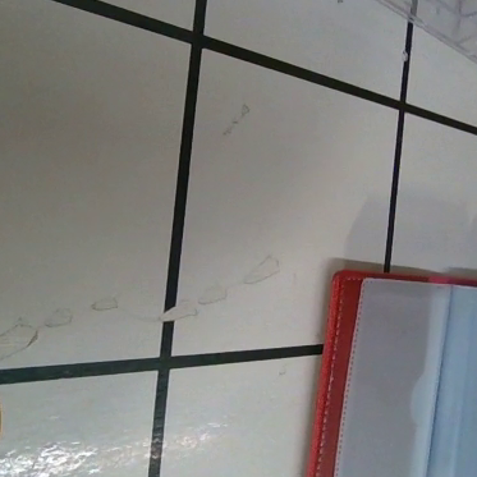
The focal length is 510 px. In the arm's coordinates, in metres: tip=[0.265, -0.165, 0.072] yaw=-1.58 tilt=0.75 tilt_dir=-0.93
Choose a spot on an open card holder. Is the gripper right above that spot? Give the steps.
Open card holder: pixel (432, 391)
Going straight down, the gripper lands at: (113, 328)
Offset right in the image ≈ 0.139 m
Offset up in the image ≈ -0.047 m
Image right, in the arm's axes = (cos(yaw), sin(yaw)) = (cos(-1.58), sin(-1.58)) = (-0.009, -1.000)
Image up, in the arm's axes = (-sin(yaw), cos(yaw)) = (1.000, -0.009)
Move = offset right * image right + offset up * image up = 0.139 * (-0.009, -1.000) + (-0.047) * (1.000, -0.009) = (-0.048, -0.139) m
Target = tip + move = (0.265, -0.165) + (-0.048, -0.139) = (0.217, -0.304) m
Length of the move = sqrt((-0.048)^2 + (-0.139)^2) = 0.147 m
Lined up (within 0.02 m)? 0.147 >= 0.02, so no
